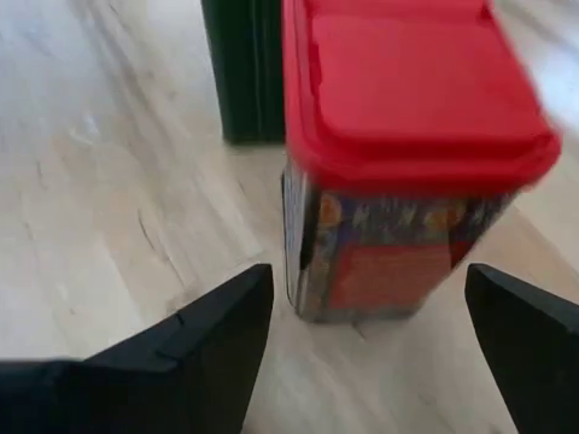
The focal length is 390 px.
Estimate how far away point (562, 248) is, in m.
0.152
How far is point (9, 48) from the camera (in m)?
0.171
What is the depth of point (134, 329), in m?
0.118
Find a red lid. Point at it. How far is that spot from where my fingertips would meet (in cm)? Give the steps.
Where the fingertips would meet: pixel (376, 280), depth ≈ 10.9 cm
Red lid: pixel (416, 121), depth ≈ 6.1 cm
Ahead = object depth − fingertip depth = 6.1 − 10.9 = -4.8 cm
Right of the fingertips ≈ 0.2 cm
Down from the fingertips ≈ -3.3 cm
Distance = √(ahead² + right² + down²) = √((-4.8)² + 0.2² + (-3.3)²) = 5.8 cm
